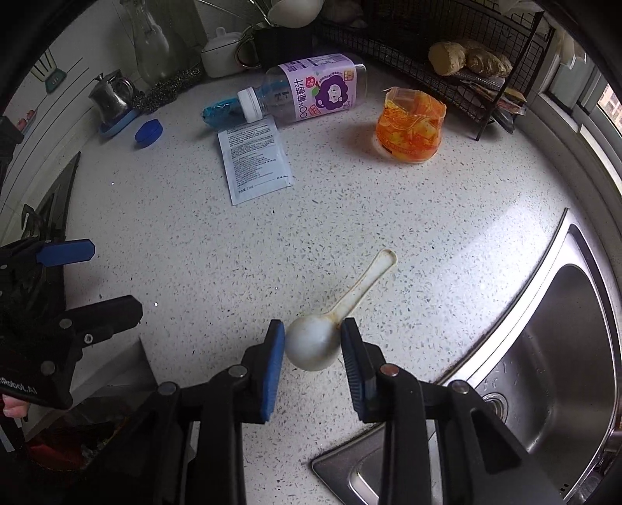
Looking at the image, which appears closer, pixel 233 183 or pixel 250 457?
pixel 250 457

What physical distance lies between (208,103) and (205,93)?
0.047m

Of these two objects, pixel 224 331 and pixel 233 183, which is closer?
pixel 224 331

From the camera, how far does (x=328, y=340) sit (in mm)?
115

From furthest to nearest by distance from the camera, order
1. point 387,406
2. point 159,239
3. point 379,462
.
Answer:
point 159,239
point 379,462
point 387,406

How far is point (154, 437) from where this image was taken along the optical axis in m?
0.041

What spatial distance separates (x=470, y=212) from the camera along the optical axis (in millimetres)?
190

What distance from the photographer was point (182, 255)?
0.641 feet

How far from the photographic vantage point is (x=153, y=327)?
17.5 cm

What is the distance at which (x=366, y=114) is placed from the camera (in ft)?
0.787

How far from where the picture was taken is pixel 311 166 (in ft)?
0.708

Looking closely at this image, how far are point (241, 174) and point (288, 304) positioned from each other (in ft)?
0.452

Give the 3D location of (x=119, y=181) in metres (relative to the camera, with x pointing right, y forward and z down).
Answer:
(-0.280, 0.245, -0.121)

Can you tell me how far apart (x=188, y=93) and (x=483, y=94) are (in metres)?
0.464

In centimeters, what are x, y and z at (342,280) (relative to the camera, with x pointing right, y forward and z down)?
(2.2, 17.8, 1.2)

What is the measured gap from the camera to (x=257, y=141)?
23.4 centimetres

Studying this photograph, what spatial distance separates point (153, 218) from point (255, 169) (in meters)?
0.124
